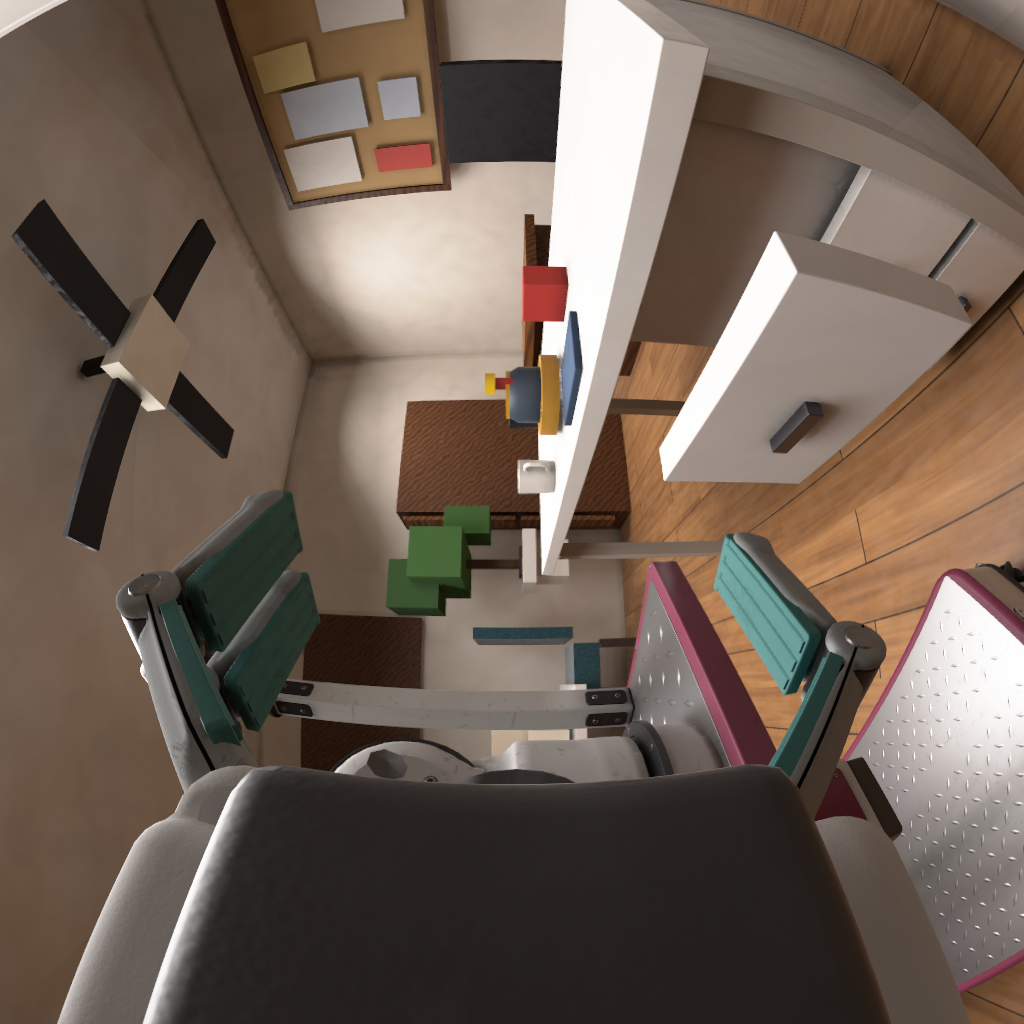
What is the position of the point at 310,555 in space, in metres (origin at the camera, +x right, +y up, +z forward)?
(-1.672, -0.361, 3.746)

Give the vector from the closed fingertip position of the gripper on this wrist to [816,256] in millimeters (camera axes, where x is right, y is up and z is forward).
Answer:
(210, 190, 121)

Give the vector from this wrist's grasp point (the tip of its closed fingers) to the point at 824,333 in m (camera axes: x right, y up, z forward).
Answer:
(0.238, 0.150, 0.164)

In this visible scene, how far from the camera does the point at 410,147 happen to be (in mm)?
2288

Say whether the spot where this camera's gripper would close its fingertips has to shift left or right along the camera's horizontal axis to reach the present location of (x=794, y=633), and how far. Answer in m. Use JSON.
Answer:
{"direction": "right", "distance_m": 0.061}

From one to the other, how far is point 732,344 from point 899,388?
0.189 metres

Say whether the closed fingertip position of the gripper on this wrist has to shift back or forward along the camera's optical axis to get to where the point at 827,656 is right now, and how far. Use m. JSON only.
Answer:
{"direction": "back", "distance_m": 0.053}

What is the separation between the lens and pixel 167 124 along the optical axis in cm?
165.4

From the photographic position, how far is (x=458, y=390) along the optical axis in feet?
14.088

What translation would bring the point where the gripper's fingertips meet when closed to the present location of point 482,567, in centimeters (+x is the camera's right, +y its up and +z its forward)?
(-18.4, -33.2, 285.3)

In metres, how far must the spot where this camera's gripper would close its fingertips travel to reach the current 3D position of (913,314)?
0.370

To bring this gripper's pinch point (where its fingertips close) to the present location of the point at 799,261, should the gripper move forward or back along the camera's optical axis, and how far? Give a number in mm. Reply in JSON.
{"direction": "forward", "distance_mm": 117}

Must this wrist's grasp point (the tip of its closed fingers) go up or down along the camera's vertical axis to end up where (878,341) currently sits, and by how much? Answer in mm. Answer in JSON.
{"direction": "up", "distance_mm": 152}

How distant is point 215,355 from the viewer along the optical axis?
2.757m

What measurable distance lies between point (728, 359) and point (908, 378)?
19.0 cm

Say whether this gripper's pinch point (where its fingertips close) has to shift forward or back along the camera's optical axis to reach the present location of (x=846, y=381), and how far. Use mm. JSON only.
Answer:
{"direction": "forward", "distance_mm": 216}

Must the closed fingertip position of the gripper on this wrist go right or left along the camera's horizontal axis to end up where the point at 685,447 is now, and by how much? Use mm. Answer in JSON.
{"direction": "right", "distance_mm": 183}

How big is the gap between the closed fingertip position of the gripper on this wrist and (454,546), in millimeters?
2612

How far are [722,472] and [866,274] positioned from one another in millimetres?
310

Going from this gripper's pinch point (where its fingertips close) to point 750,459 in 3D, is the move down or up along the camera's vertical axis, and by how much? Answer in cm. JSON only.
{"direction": "up", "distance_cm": 7.4}
